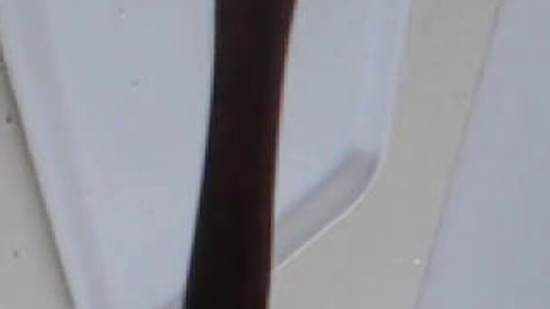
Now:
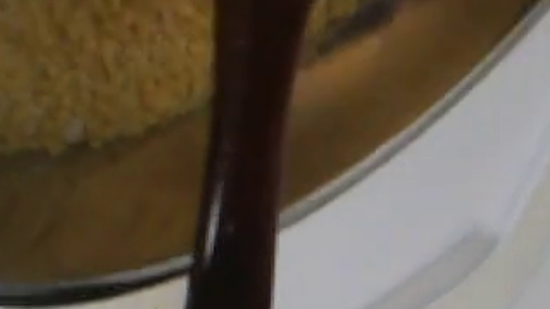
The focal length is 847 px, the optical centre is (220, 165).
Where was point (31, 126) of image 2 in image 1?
out of view
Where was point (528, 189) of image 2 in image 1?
[390, 101]
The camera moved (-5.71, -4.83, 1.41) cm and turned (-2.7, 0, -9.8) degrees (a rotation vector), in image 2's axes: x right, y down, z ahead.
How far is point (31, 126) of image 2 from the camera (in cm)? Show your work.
Match in image 1: out of view, so can't triangulate
Estimated depth: about 11.1 cm
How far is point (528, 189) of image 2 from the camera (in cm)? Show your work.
Match in image 1: (390, 101)
Lens distortion: small
Without the rotation = (390, 101) rotated by (2.7, 0, 9.8) degrees = (403, 91)
Parallax in x = 403 - 528 = -125 px
Pixels from centre = 403 - 220 = 183 px
Depth = (focal length * move right - pixels from centre * move ahead) / parallax = (847 * (-5.71) - 183 * 1.41) / (-125) = (-4836.37 - 258.03) / (-125) = -5094.4 / (-125) = 40.8 cm
